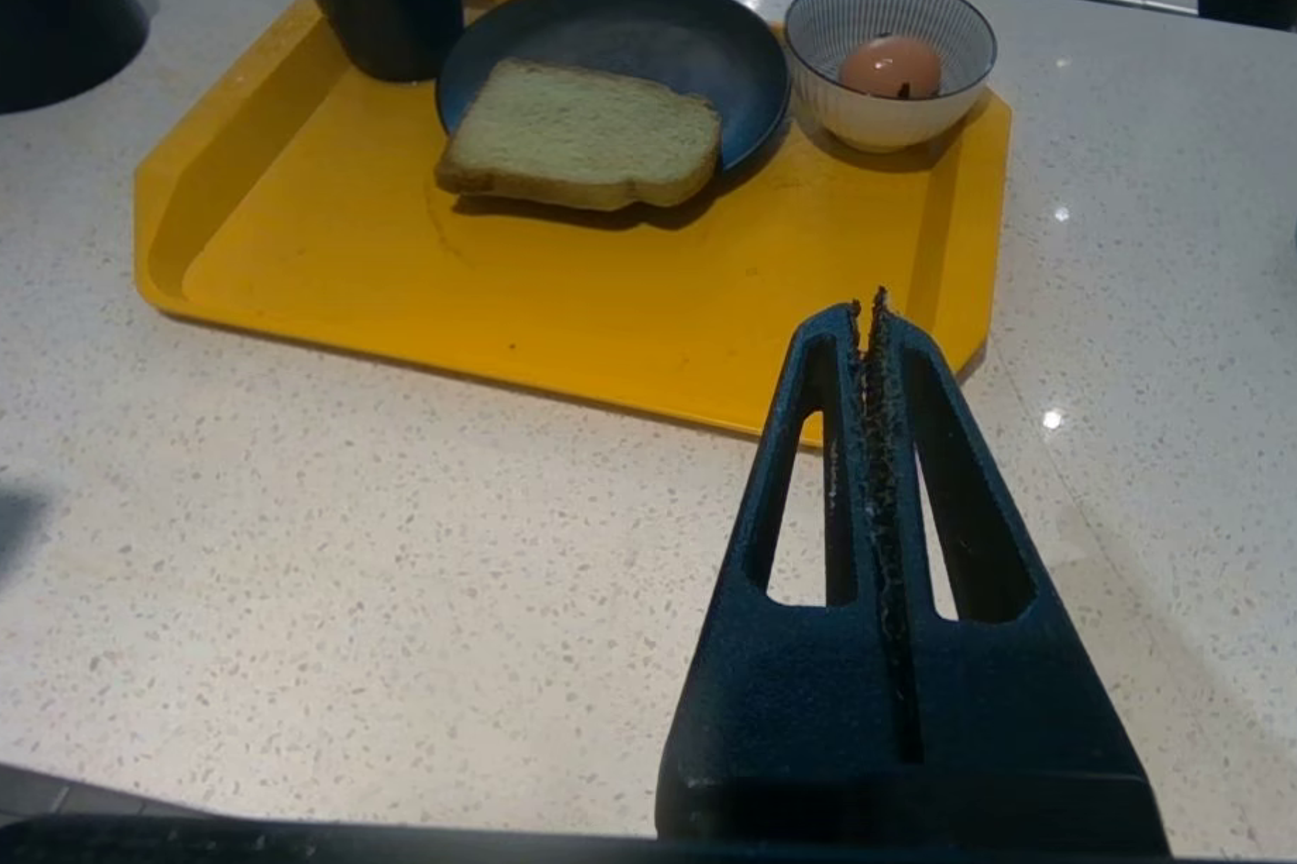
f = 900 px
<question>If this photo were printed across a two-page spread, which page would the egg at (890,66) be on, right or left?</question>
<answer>right</answer>
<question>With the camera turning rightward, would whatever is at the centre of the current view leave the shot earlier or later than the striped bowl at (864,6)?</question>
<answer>earlier</answer>
